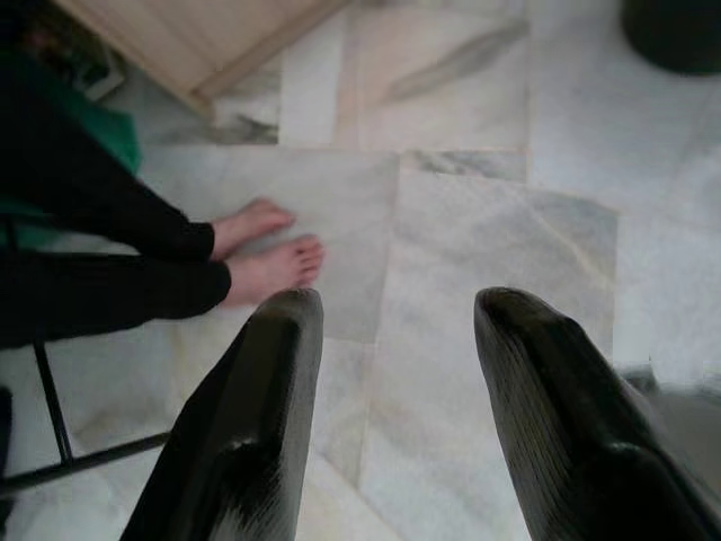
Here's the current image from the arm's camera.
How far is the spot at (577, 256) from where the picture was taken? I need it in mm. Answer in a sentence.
The spot at (577, 256) lies at roughly 649 mm from the camera.

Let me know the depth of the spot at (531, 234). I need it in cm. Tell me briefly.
The spot at (531, 234) sits 67.2 cm from the camera.

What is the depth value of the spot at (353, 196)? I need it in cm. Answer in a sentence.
The distance between the lens and the spot at (353, 196) is 76.7 cm.

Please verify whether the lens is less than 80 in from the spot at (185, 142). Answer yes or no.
Yes.

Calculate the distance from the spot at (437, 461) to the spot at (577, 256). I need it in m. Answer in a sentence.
The actual distance between the spot at (437, 461) and the spot at (577, 256) is close to 0.350 m.

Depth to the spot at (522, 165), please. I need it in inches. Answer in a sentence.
From where the picture was taken, the spot at (522, 165) is about 27.5 in away.

